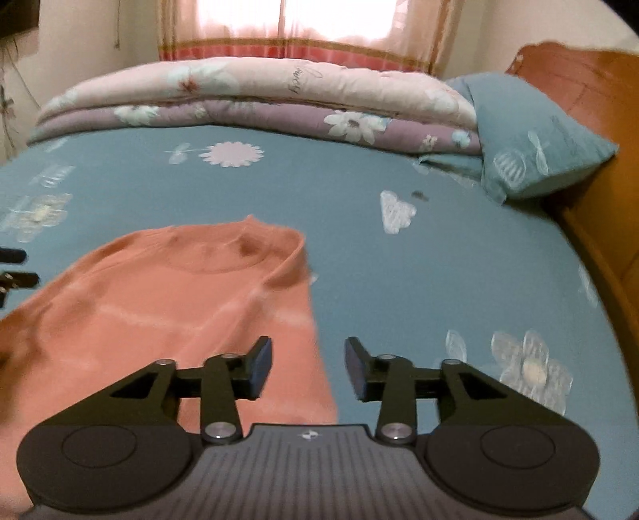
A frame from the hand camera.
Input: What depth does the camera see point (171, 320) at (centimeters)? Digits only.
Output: 31.5
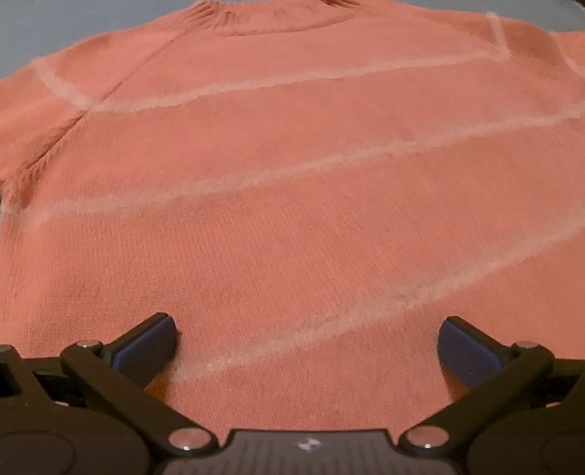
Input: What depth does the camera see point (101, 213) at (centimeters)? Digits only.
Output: 17.6
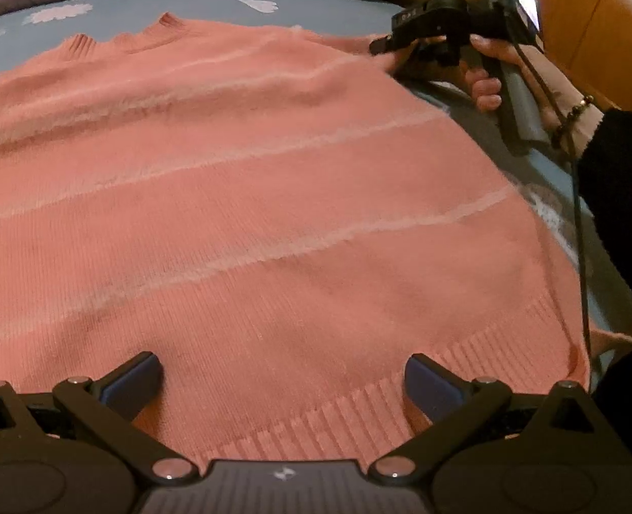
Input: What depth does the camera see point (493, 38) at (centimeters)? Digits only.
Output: 26.8
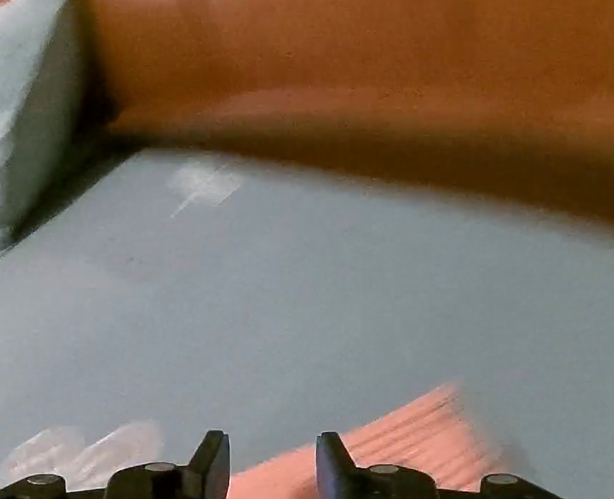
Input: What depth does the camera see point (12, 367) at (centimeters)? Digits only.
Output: 34.3
